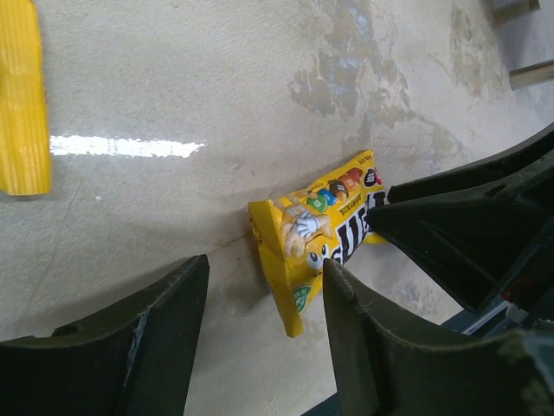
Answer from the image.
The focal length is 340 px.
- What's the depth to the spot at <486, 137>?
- approximately 36.8 centimeters
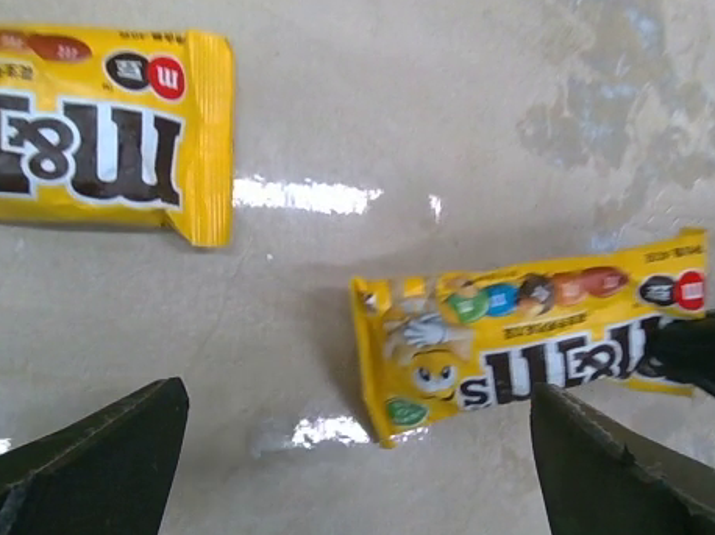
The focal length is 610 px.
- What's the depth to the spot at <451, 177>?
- approximately 23.1 centimeters
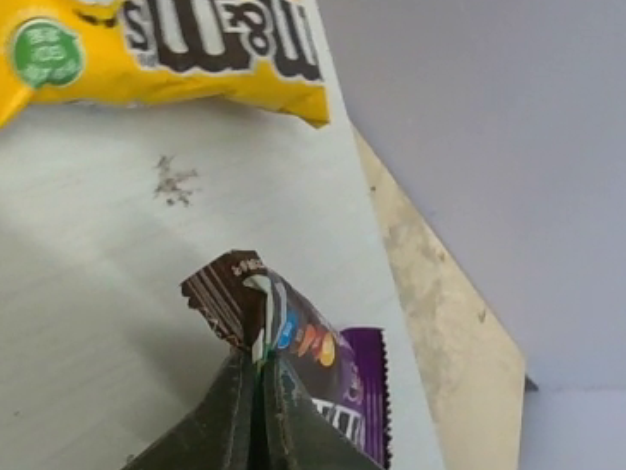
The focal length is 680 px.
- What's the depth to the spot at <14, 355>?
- approximately 14.1 centimeters
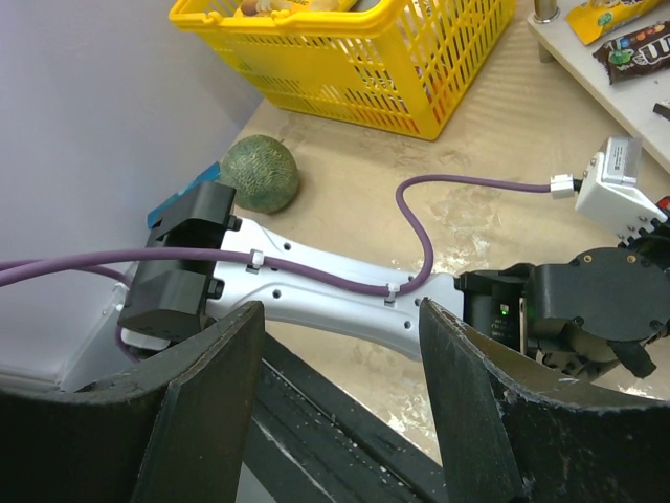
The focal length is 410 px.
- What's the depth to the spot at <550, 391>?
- approximately 6.7 centimeters
